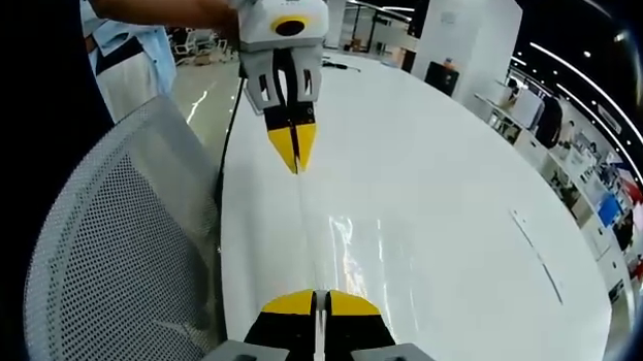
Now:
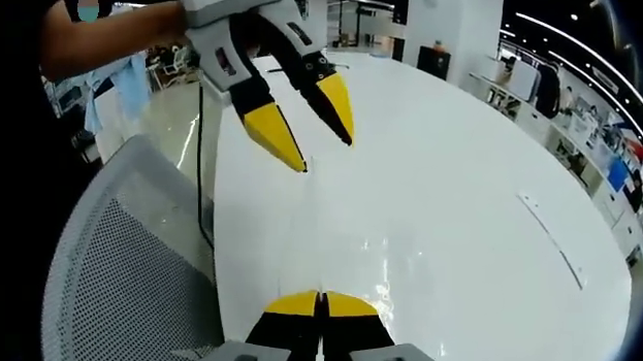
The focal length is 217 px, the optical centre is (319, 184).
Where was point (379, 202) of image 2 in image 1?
[379, 195]
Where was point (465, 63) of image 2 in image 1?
[473, 84]
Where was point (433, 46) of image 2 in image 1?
[443, 63]
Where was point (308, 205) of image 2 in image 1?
[313, 189]
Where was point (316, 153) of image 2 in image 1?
[323, 144]
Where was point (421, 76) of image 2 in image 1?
[427, 90]
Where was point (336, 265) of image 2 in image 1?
[337, 245]
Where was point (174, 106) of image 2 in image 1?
[180, 86]
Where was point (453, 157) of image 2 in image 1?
[450, 167]
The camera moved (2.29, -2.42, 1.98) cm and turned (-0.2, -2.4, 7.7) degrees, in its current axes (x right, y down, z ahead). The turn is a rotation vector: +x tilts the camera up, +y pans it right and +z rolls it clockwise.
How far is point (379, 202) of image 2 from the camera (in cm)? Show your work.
In image 1: (379, 195)
Lens distortion: small
With the camera's turn undone = (379, 195) rotated by (0.2, 2.4, -7.7) degrees = (390, 186)
Shift in y = 186 − 202 = -16 px
Pixels from centre = 186 − 184 = 2 px
Depth = (focal length × move down − pixels from centre × move ahead) / shift = (217 × (-2.42) − 2 × 1.98) / (-16) = (-525.14 − 3.96) / (-16) = -529.1 / (-16) = 33.1 cm
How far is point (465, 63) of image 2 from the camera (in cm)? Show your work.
In image 1: (473, 84)
Lens distortion: too large to triangulate
Depth by eye ≈ 168.6 cm
